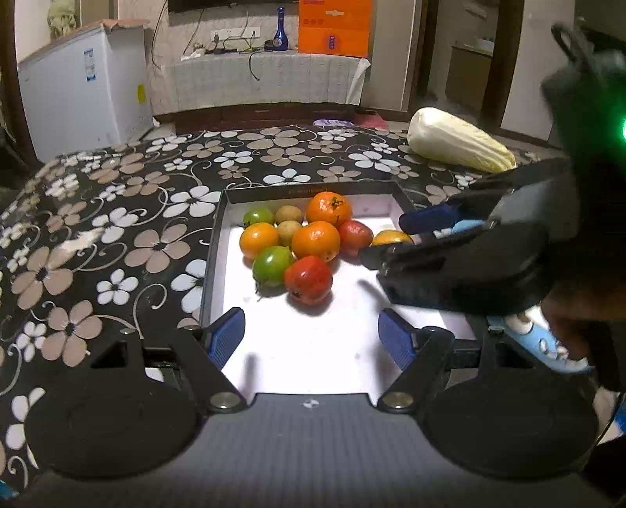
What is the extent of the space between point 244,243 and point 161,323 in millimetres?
93

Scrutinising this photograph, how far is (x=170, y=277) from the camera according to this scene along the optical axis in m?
0.23

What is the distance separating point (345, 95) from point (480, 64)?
188.2 centimetres

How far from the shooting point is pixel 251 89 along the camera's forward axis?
59.19 inches

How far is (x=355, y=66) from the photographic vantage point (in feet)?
4.74

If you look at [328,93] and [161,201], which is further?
[328,93]

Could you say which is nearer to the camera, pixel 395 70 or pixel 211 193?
pixel 211 193

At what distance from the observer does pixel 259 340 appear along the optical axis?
19.2 cm

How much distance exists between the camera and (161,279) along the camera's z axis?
0.23 metres

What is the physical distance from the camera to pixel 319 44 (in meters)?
1.38

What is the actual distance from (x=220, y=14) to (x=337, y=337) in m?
2.14

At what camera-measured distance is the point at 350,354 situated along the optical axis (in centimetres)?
18.7

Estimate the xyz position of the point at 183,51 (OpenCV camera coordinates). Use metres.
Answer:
(-0.907, -1.366, 1.572)

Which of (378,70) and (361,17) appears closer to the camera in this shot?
(361,17)

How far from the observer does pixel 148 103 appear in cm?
166.7

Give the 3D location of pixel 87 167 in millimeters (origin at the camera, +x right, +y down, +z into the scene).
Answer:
(-404, -139, 396)

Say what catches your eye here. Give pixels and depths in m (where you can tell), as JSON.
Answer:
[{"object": "lone orange fruit", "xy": [391, 237]}, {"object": "napa cabbage", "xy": [458, 141], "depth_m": 0.392}, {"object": "blue plate", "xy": [548, 348], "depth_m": 0.174}]

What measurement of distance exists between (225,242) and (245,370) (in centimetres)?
11.7
